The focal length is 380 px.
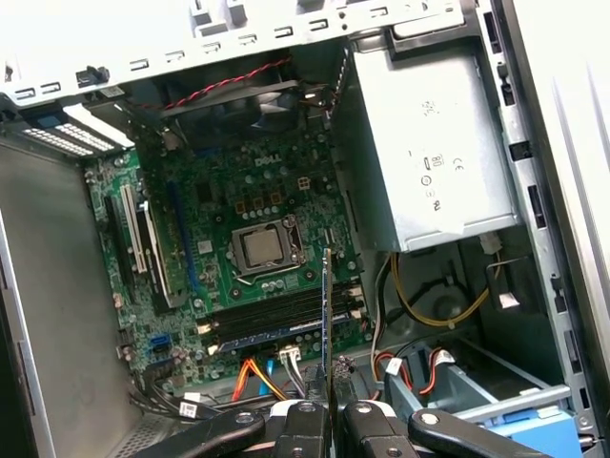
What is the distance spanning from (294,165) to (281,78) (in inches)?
5.63

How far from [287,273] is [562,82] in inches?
10.42

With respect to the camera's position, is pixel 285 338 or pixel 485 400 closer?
pixel 485 400

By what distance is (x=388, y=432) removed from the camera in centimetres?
9.5

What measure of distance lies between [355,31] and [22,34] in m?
0.368

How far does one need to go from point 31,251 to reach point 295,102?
0.746ft

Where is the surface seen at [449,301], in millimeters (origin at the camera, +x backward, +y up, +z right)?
(-390, -69, 151)

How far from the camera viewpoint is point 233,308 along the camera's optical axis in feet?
1.215

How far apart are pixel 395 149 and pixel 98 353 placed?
300 millimetres

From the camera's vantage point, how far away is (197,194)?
376mm

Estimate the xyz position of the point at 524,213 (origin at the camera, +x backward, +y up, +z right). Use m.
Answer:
(-0.234, 0.013, 0.138)

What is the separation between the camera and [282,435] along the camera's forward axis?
3.69 inches

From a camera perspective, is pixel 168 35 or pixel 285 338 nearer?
pixel 285 338

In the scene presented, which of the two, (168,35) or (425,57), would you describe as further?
(168,35)

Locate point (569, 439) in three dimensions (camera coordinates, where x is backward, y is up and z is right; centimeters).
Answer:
(-22.4, -12.3, 16.0)

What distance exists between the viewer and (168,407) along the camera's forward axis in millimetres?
307

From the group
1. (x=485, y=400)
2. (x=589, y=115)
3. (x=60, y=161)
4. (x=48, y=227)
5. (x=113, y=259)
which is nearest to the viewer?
(x=589, y=115)

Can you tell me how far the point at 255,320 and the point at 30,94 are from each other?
251mm

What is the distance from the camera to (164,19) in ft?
1.280

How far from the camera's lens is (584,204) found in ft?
0.736

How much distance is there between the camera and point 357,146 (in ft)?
0.970

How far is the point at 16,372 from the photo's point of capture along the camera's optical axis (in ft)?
0.718

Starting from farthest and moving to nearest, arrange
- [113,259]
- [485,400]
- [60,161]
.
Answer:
1. [113,259]
2. [60,161]
3. [485,400]
